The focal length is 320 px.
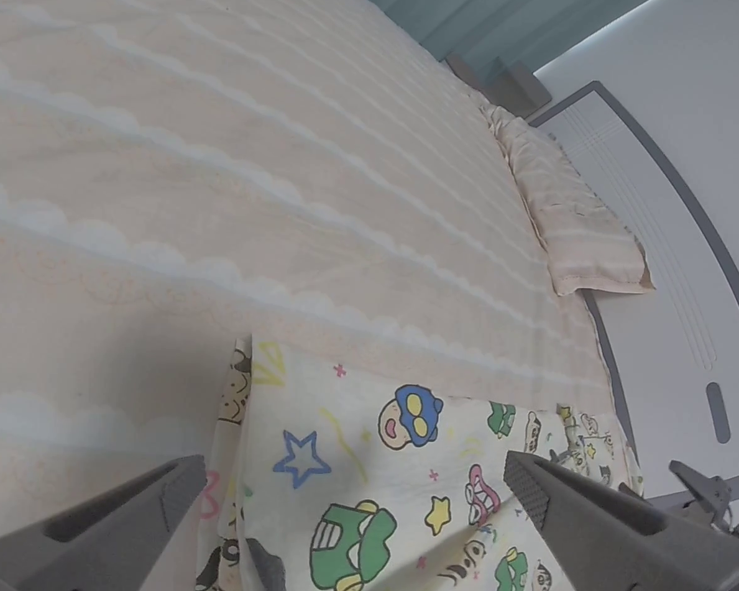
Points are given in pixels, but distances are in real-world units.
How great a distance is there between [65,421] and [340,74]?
414 mm

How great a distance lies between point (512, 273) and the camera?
0.45 metres

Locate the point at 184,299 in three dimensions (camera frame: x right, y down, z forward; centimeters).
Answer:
(-8.2, 0.2, 13.0)

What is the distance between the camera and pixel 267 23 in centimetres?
28.8

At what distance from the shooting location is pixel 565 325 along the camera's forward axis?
584 millimetres

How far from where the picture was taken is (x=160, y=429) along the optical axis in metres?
0.10

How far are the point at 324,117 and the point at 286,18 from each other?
0.20 m

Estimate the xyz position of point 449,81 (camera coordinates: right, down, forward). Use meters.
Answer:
(0.251, -0.662, 0.877)

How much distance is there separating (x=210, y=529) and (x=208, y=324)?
86 mm

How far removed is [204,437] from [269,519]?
0.04 metres

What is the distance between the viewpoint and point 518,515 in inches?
8.66

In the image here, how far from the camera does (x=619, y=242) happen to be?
73.6 centimetres

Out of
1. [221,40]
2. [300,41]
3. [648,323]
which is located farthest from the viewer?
[648,323]

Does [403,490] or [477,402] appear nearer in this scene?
[403,490]

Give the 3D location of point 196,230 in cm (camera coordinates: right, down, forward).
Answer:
(-8.6, -3.3, 14.6)

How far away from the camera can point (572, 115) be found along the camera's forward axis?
1.08m

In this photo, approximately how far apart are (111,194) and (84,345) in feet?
0.24

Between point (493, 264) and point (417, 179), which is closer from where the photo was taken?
point (417, 179)

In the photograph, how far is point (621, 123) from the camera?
92.1cm

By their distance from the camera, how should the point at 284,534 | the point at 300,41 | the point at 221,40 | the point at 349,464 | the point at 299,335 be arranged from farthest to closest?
the point at 300,41 → the point at 221,40 → the point at 299,335 → the point at 349,464 → the point at 284,534

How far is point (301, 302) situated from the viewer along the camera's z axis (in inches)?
6.90

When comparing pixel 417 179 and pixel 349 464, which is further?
pixel 417 179

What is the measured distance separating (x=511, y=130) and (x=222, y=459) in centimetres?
104.7
